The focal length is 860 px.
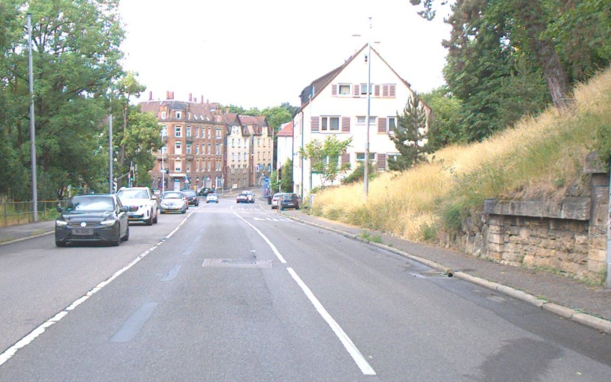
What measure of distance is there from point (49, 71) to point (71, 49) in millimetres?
2372

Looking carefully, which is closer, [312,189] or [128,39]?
[128,39]

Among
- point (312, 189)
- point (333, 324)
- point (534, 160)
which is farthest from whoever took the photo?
point (312, 189)

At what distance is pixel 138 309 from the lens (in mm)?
11096

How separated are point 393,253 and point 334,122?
51739mm

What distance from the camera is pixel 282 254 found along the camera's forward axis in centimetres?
2117

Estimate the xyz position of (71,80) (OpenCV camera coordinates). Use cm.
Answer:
(-1361, -612, 4942)

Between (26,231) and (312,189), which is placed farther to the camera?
(312,189)

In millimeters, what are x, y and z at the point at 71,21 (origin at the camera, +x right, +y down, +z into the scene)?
(-13535, -9375, 49034)

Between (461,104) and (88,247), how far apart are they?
49.0 m

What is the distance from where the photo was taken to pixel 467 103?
215 feet

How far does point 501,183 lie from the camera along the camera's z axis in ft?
65.0

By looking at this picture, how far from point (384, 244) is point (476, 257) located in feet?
20.0

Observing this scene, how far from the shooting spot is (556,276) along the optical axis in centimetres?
1512

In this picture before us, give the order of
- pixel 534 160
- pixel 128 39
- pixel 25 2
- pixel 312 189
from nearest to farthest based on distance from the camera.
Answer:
pixel 534 160 → pixel 25 2 → pixel 128 39 → pixel 312 189

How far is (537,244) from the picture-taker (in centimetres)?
1704

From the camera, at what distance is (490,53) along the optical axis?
65497 millimetres

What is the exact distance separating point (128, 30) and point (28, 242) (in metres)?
29.5

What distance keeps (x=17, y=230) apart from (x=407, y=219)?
562 inches

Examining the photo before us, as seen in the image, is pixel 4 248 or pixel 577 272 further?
pixel 4 248

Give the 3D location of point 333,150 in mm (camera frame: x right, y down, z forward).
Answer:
(2087, -2901, 65330)

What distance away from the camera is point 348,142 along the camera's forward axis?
242 ft

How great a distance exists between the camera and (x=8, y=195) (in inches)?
1528
